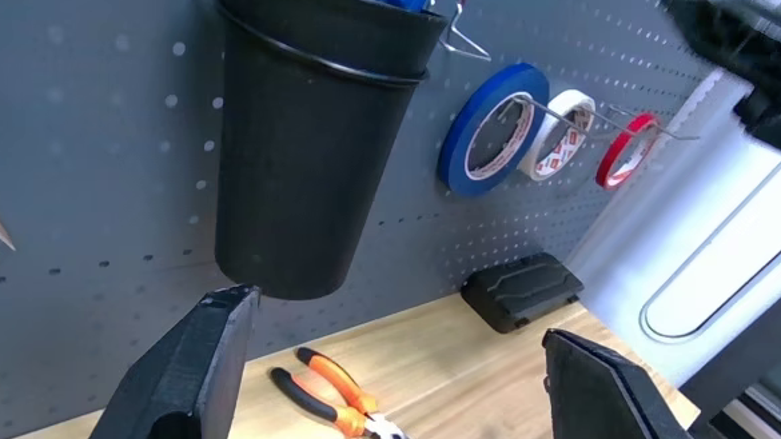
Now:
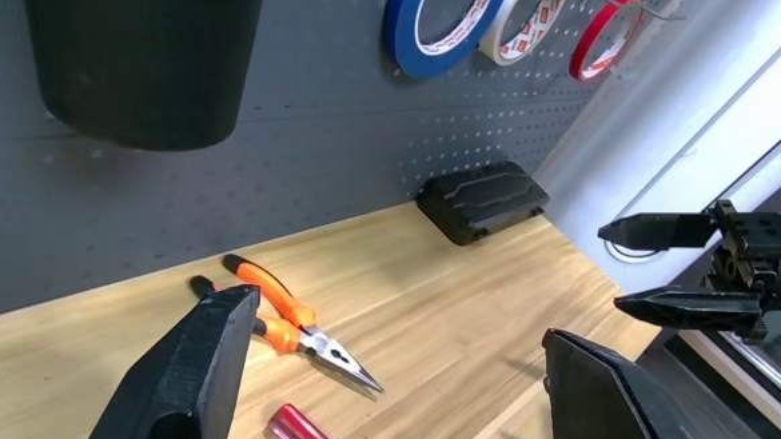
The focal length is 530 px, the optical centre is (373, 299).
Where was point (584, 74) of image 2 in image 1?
[608, 182]
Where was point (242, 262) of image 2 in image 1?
[313, 354]
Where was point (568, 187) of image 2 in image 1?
[600, 273]
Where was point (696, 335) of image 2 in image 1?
[740, 410]
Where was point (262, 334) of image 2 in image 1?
[332, 420]
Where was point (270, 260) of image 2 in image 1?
[336, 352]
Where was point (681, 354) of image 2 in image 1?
[728, 431]
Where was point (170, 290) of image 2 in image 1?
[253, 380]
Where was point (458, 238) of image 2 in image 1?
[500, 326]
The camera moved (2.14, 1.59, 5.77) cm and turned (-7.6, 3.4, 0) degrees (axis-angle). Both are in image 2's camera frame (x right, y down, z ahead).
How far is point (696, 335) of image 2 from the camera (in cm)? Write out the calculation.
In image 1: (740, 410)
Lens distortion: small
Without the rotation = (740, 410) rotated by (7.6, -3.4, 0) degrees = (689, 335)
Shift in x = 689 − 696 = -7 px, too small to triangulate
Depth by eye ≈ 178.0 cm
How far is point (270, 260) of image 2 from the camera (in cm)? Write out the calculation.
In image 1: (336, 352)
Lens distortion: small
Without the rotation = (336, 352) rotated by (7.6, -3.4, 0) degrees = (304, 282)
Shift in x = 304 − 270 = 34 px
Pixels from centre = 304 − 373 = -69 px
Depth = (focal length × move right − pixels from centre × move ahead) ÷ shift = (530 × 2.14 − (-69) × 5.77) ÷ 34 = (1134.2 − (-398.13)) ÷ 34 = 1532.33 ÷ 34 = 45.1 cm
